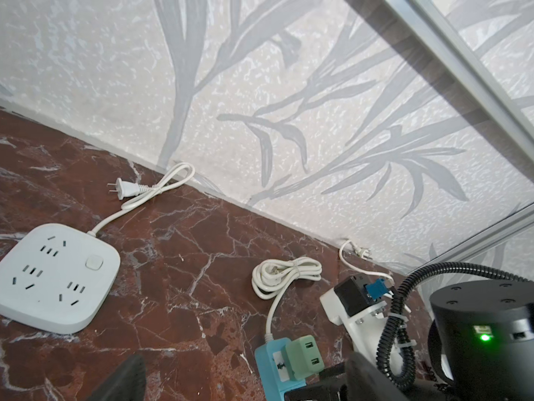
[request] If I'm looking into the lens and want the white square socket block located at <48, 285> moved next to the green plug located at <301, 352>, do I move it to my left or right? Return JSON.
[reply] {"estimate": "left"}
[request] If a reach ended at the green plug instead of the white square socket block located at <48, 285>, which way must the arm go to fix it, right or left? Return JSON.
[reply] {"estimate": "left"}
